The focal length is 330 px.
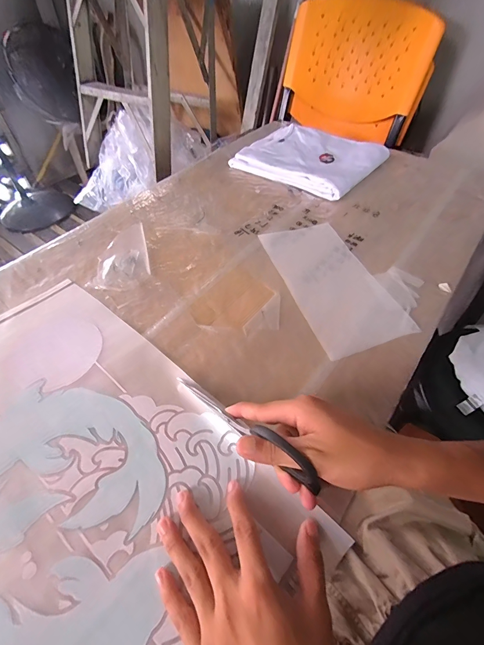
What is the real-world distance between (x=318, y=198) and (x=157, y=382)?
44.8 centimetres

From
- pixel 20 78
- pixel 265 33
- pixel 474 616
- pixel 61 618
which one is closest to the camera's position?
pixel 61 618

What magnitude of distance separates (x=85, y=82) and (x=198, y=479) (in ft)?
5.117

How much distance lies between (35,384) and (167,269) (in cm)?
22.8

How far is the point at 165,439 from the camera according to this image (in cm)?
33.1

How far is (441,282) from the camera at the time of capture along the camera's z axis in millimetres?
459

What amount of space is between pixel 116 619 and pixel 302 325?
332 millimetres

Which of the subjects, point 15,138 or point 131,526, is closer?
point 131,526

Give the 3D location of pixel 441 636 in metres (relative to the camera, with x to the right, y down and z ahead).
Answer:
(0.227, 0.357, 0.370)

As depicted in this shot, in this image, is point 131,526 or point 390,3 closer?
point 131,526

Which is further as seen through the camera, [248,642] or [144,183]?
[144,183]

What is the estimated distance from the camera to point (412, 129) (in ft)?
3.931

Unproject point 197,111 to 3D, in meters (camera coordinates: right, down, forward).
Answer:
(-0.193, -0.918, 1.415)

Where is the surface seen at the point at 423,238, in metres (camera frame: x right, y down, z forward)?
(0.289, -0.134, 0.518)

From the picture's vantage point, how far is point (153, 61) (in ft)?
3.302

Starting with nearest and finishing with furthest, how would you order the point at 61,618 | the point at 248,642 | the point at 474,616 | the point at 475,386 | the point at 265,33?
the point at 248,642
the point at 61,618
the point at 474,616
the point at 475,386
the point at 265,33

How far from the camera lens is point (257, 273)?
480mm

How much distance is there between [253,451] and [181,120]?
66.65 inches

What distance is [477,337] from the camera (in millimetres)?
765

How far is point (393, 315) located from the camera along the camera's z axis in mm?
424

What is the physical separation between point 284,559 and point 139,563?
12.1cm

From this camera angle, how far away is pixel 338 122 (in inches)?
47.27

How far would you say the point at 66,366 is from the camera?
0.381 metres
